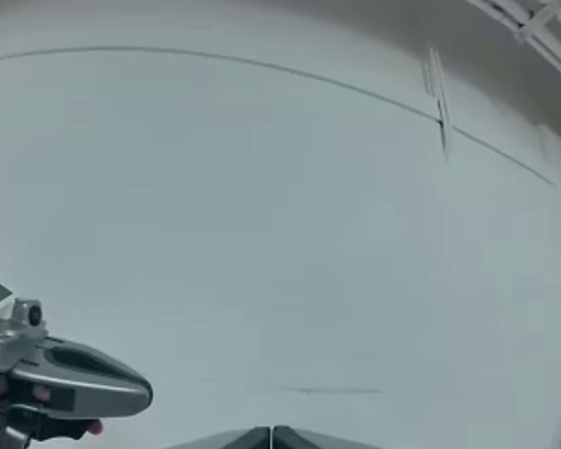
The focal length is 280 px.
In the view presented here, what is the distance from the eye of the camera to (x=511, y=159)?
118.2 cm

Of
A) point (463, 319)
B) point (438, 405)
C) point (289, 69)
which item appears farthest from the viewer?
point (289, 69)

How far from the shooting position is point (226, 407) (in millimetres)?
602

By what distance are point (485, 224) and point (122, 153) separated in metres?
1.297

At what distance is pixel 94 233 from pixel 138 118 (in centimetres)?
38.0

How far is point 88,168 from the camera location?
0.739 m

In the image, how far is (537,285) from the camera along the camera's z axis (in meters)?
0.967

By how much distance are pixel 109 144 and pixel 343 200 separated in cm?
72.3

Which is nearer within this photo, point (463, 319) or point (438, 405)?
point (438, 405)

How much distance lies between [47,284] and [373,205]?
97.9 centimetres

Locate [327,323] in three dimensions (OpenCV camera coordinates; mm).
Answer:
(130, 268, 732)

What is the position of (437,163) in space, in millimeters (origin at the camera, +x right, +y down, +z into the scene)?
(595, -257, 1031)

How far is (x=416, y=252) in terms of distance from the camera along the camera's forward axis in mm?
874

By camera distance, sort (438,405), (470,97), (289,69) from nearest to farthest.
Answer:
(438,405) → (289,69) → (470,97)

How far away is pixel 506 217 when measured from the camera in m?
1.042

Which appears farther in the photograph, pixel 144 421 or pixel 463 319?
pixel 463 319

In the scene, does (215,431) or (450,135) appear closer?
(215,431)

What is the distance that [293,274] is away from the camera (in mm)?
760

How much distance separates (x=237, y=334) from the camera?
0.673 meters

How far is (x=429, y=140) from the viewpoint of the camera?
1.061 m

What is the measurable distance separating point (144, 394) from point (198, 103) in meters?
0.889

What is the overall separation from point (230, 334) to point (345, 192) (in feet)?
1.798

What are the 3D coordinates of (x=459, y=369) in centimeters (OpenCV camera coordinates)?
(61.5, 45.9, 76.7)
